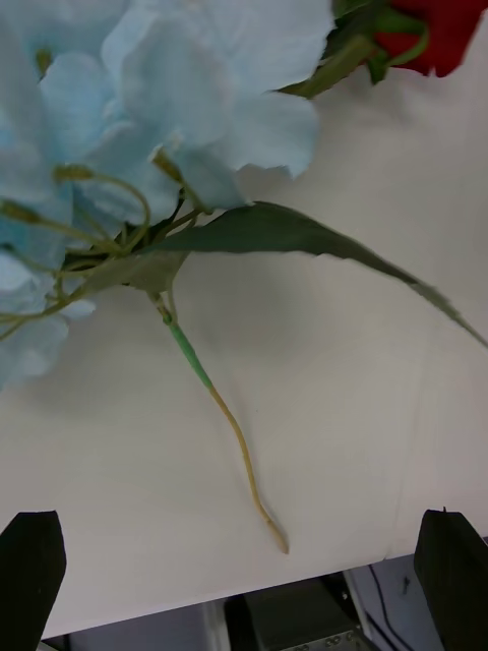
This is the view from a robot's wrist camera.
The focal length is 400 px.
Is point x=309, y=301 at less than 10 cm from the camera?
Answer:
nope
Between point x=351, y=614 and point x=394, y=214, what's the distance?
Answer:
467 mm
